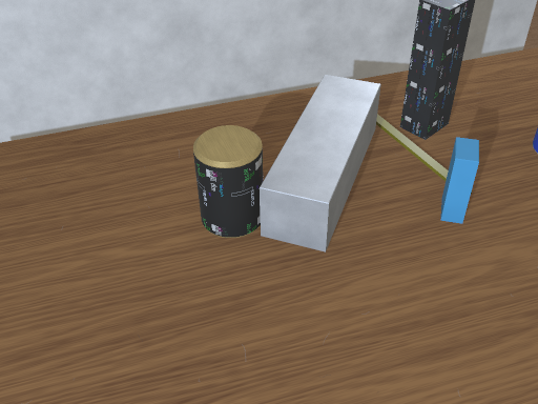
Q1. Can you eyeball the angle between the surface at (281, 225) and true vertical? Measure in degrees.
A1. 0

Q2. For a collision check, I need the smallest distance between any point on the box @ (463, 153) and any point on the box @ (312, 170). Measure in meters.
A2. 0.108

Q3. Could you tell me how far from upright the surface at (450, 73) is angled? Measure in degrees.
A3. 0

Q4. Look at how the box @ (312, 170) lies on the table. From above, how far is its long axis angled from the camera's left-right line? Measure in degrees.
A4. 70

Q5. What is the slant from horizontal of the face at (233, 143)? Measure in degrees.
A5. 0

